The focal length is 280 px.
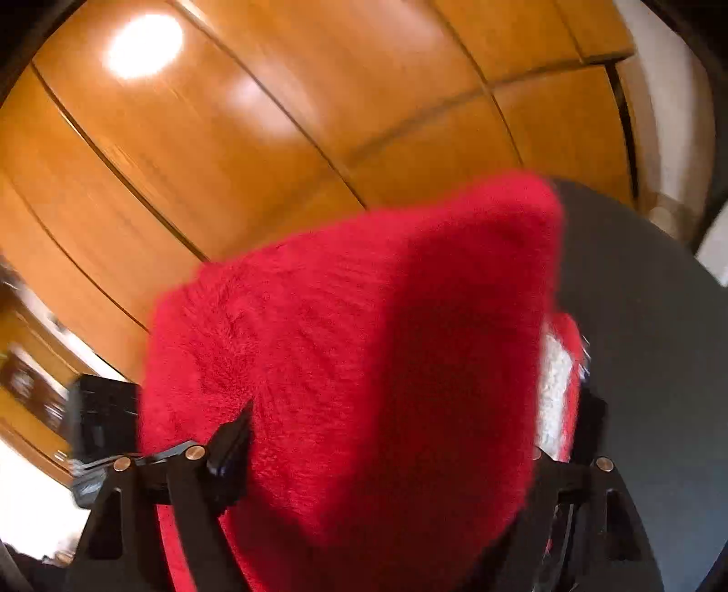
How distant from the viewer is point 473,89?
14.99 inches

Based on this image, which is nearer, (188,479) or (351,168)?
(188,479)

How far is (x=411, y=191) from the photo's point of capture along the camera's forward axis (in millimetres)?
532

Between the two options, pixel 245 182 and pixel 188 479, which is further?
pixel 245 182

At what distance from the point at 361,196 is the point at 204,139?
358 mm

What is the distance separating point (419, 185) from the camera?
0.523m

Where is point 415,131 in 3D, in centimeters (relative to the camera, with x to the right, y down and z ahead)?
(10.1, -36.2, 44.8)

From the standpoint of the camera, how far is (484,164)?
1.592 feet

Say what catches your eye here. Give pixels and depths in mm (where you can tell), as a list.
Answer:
- wardrobe panels [272,114]: 405 mm
- white strip [552,391]

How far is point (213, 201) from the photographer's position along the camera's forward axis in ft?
1.651

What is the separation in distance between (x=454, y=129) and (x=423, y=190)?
151mm

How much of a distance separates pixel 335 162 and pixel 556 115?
514 mm

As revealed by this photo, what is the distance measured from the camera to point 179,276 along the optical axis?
0.600m

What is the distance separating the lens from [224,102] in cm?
36.7

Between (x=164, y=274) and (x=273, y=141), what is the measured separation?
0.434m

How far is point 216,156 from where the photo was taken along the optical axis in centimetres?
44.0

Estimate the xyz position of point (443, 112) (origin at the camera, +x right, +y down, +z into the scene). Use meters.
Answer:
(0.157, -0.400, 0.419)

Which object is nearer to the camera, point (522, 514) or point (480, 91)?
point (522, 514)
